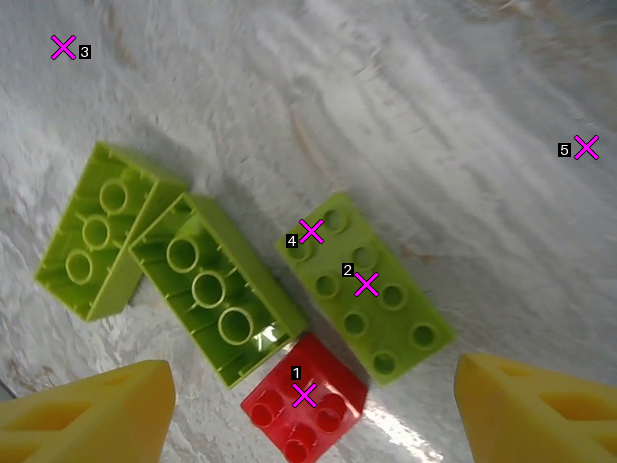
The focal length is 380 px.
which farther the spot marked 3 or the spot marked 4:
spot marked 3
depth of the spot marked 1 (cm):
13
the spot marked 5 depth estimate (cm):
12
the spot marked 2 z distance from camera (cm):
13
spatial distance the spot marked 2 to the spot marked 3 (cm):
17
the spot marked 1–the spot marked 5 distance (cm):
12
